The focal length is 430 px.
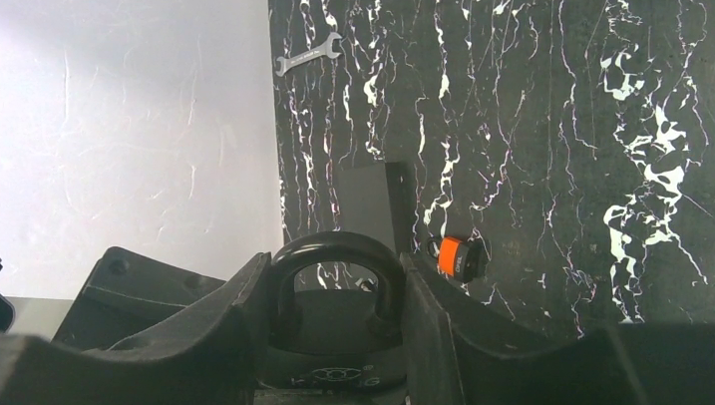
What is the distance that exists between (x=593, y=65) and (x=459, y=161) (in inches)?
6.65

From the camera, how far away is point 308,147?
2.400ft

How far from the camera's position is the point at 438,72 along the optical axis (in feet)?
1.702

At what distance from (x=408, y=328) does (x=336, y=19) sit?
608mm

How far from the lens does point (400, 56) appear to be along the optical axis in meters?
0.560

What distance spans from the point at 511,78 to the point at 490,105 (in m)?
0.035

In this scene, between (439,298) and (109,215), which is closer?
(439,298)

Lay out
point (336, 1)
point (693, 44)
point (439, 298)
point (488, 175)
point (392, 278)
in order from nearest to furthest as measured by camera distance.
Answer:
1. point (439, 298)
2. point (392, 278)
3. point (693, 44)
4. point (488, 175)
5. point (336, 1)

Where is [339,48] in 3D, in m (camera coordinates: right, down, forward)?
(-0.027, -0.229, 0.645)

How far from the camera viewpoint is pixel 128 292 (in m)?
0.176

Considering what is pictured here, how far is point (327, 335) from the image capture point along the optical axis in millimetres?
142

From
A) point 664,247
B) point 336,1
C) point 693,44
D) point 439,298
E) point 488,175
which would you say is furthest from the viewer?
point 336,1

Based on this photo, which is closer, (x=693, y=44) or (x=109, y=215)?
(x=693, y=44)

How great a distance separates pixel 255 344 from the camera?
0.103 metres

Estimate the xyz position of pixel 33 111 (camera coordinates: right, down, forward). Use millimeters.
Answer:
(-468, -132, 606)

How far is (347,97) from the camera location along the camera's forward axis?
645mm

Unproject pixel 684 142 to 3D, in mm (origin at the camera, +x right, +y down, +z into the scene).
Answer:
(261, -48, 350)

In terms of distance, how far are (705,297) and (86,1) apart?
33.15 inches

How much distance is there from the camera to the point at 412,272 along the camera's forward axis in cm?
12.0

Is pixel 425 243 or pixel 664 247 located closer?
pixel 664 247

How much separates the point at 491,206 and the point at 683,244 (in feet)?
0.583

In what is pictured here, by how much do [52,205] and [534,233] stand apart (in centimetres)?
66.5

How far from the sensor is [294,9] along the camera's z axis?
715 millimetres
